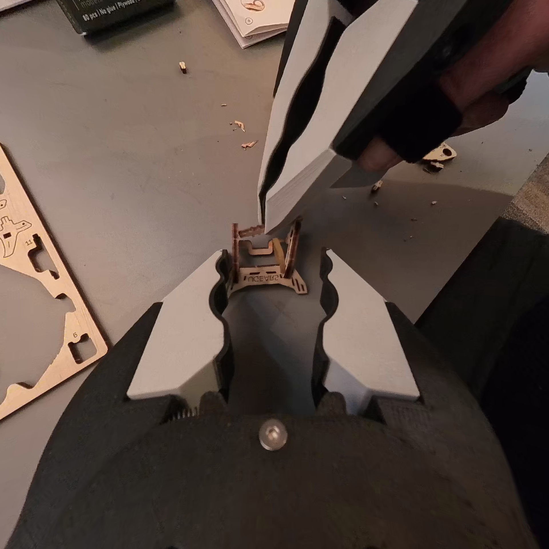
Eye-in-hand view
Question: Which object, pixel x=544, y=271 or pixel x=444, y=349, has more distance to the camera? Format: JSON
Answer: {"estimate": "pixel x=544, y=271"}

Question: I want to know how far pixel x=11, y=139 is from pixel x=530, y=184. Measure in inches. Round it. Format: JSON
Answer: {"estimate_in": 66}

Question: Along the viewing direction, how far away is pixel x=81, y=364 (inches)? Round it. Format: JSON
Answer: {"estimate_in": 5}

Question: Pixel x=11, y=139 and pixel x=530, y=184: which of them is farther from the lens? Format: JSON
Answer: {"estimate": "pixel x=530, y=184"}

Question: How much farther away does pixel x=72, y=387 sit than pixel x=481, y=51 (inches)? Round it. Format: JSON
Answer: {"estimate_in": 2}

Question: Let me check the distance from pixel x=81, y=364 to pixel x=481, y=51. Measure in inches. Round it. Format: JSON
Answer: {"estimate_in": 8}

